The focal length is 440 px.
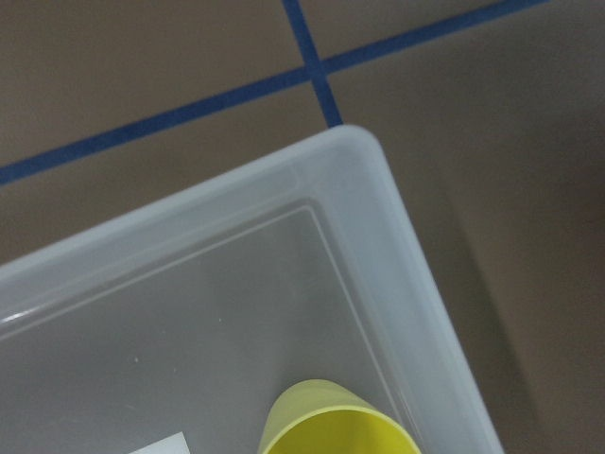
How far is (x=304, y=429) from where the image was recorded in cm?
25.0

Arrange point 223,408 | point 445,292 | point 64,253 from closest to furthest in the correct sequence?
1. point 64,253
2. point 223,408
3. point 445,292

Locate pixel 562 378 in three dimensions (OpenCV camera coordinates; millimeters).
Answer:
(166, 95, 280)

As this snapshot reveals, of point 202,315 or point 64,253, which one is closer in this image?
point 64,253

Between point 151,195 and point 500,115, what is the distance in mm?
225

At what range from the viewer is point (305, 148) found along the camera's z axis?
0.164 metres

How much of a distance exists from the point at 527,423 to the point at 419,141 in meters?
0.190

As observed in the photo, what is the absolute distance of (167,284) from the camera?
0.831 ft

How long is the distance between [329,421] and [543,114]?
0.778 ft

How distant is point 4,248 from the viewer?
0.806ft

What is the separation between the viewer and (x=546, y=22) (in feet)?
0.962

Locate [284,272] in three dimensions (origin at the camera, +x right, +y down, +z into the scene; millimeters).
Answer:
(-11, 26, 262)

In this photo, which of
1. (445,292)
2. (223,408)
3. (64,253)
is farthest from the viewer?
(445,292)

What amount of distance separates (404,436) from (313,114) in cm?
18.4

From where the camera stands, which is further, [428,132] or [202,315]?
[428,132]

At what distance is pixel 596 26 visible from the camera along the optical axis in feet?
0.977

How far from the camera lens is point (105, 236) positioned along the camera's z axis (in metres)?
0.157

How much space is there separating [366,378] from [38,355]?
18.7 cm

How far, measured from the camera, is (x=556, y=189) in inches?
11.31

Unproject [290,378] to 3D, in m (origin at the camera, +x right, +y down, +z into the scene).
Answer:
(-0.007, 0.088, 0.259)

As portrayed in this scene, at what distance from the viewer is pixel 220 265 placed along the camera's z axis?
0.845ft

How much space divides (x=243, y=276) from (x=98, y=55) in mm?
155

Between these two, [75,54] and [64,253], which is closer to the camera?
[64,253]
